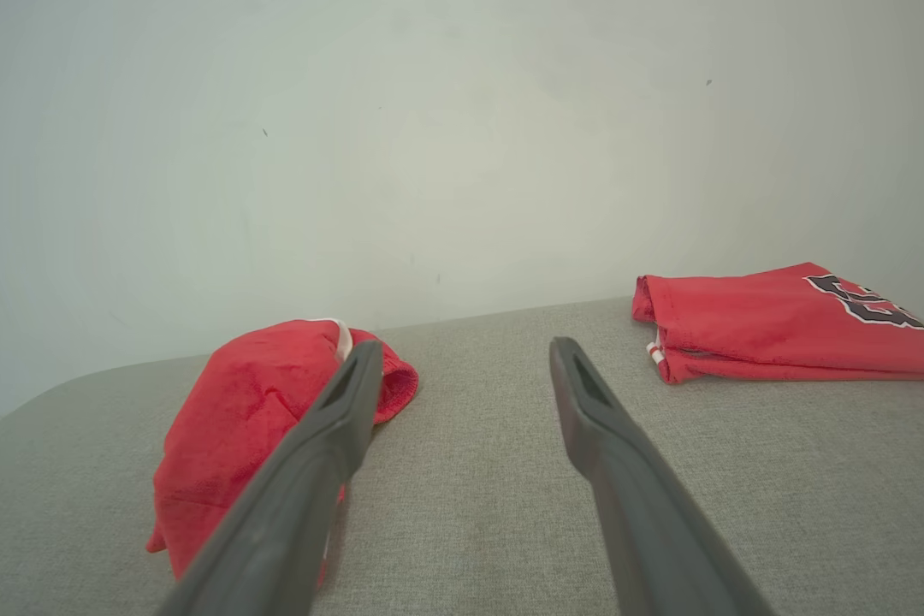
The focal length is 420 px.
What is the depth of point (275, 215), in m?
0.611
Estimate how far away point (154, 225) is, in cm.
63.1
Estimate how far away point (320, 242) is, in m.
0.626
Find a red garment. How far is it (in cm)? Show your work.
Location: (265, 375)
Edges: (155, 515), (313, 320)
Size in the image = sqrt((313 - 155)^2 + (515 - 320)^2) = 251 px
Real size ≈ 15.7 cm
Depth = focal length * real size / size in the image = 420 * 15.7 / 251 = 26.3 cm
